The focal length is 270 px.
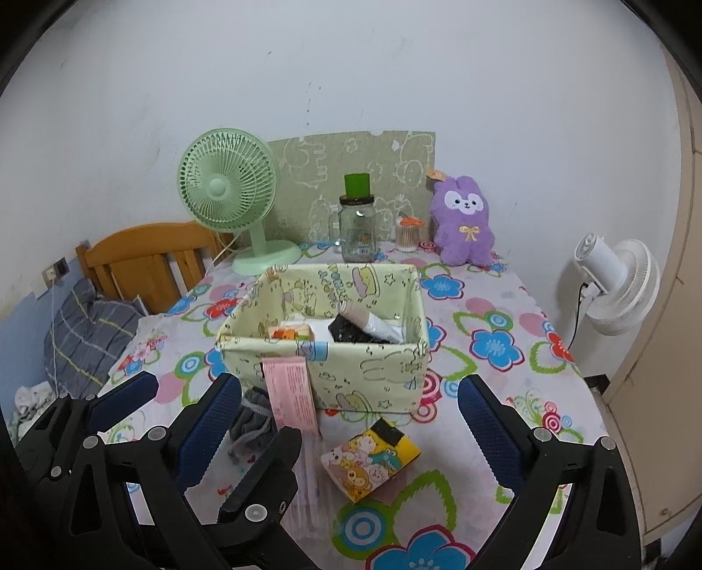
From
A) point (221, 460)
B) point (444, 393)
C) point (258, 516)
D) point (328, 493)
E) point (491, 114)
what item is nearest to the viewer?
point (258, 516)

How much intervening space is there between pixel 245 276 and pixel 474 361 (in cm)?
48.4

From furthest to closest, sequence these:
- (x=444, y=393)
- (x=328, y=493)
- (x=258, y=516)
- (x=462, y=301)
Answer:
(x=462, y=301) > (x=444, y=393) > (x=328, y=493) > (x=258, y=516)

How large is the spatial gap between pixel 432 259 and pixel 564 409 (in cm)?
42.3

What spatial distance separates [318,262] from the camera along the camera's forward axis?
0.605 meters

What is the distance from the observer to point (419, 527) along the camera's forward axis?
0.158 m

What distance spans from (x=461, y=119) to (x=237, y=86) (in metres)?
0.574

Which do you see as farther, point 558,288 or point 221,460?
point 558,288

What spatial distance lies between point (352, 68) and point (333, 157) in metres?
0.242

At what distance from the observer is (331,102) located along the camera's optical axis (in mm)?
516

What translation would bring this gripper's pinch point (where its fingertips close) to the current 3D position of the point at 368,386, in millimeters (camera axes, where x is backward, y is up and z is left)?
(-107, -42, -17)

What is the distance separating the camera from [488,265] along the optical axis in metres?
0.529

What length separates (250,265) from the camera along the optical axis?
0.582m

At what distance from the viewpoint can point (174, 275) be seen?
82.6 centimetres

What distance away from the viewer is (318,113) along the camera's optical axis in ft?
1.755

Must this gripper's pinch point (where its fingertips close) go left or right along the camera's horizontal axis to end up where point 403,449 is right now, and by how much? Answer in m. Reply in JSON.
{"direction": "right", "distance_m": 0.046}

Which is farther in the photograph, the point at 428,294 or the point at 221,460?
the point at 428,294

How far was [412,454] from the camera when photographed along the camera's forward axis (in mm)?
201

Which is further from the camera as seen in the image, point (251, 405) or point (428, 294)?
point (428, 294)

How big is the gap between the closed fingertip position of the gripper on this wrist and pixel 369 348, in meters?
0.085

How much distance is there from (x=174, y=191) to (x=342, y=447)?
2.773 feet

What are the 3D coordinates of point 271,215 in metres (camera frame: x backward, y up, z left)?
(-0.692, 0.232, 0.210)

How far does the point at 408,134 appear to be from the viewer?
542mm

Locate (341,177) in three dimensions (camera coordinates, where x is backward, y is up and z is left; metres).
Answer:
(-0.620, 0.304, 0.019)

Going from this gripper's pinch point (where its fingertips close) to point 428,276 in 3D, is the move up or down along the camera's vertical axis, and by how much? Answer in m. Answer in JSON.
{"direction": "up", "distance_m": 0.083}

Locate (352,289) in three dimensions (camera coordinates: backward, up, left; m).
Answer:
(-0.354, 0.015, -0.005)
